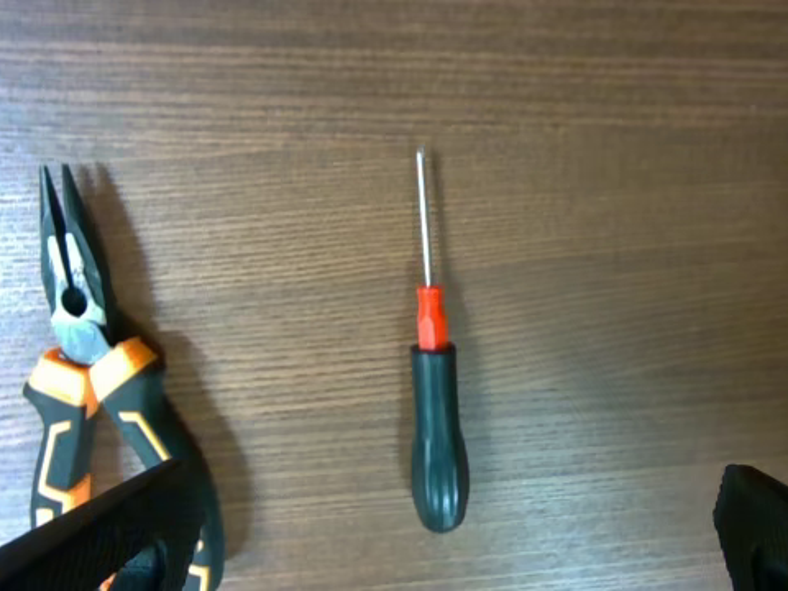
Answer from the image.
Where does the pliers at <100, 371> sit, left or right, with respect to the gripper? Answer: Left.
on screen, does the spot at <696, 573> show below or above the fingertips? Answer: Below.
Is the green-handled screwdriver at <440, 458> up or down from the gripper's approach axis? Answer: Down.
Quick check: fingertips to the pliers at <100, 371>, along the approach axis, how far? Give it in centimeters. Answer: 8.1 cm.
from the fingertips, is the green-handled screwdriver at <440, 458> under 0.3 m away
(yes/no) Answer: Yes.
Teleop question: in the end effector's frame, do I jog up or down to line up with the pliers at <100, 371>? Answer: Down.
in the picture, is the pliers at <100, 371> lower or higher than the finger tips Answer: Higher.
